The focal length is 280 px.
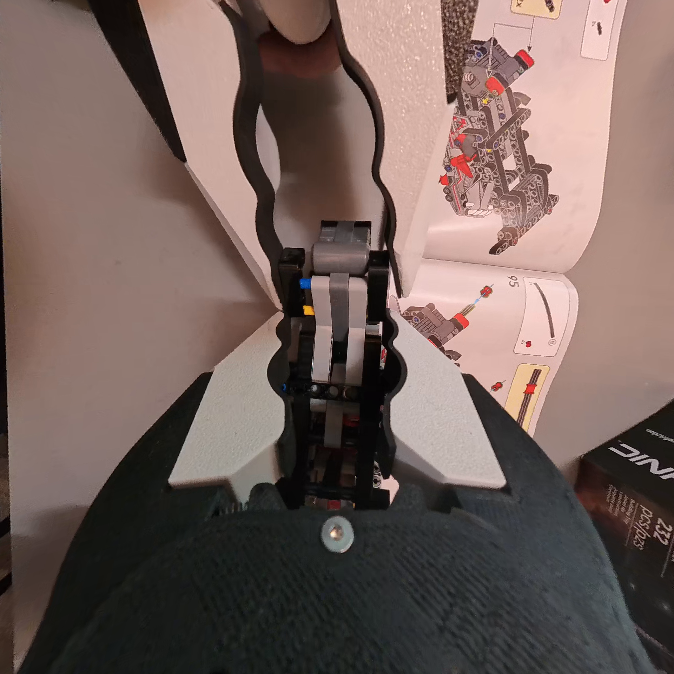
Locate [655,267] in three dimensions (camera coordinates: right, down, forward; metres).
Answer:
(0.220, -0.048, 0.195)

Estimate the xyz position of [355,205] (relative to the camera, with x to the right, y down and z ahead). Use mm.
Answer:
(12, -88, 190)

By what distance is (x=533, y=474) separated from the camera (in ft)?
0.207

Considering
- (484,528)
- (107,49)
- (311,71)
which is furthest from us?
(107,49)

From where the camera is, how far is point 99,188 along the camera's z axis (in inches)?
7.43

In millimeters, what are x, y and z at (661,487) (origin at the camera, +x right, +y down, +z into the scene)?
(194, 90, 169)

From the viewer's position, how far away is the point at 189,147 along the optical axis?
90 mm

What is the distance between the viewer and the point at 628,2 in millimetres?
172

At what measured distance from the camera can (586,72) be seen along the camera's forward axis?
172mm

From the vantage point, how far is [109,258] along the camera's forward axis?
0.195 m

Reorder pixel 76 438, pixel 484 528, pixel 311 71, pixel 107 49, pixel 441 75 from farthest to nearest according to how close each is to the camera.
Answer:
1. pixel 76 438
2. pixel 107 49
3. pixel 311 71
4. pixel 441 75
5. pixel 484 528

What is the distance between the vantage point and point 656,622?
0.158 m

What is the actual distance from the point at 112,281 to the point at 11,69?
5.51 inches

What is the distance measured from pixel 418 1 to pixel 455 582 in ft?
0.402

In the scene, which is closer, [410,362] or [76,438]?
[410,362]

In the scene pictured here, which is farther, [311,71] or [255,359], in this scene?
[311,71]

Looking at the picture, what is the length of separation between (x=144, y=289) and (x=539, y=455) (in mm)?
233

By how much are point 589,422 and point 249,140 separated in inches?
10.97

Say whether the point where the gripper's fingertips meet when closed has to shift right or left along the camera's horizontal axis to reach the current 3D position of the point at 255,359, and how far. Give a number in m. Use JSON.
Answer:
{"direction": "left", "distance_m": 0.028}

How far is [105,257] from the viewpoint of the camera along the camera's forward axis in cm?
19.5

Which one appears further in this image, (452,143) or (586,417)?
(586,417)

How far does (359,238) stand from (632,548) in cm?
24.8

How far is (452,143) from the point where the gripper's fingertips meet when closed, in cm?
13.2

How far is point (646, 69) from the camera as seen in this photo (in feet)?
0.583

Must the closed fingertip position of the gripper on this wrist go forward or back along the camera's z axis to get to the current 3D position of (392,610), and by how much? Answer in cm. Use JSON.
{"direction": "back", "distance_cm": 11.1}

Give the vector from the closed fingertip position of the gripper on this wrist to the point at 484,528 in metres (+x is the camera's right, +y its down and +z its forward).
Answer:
(0.028, 0.051, -0.099)

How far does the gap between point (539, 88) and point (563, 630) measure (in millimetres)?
252
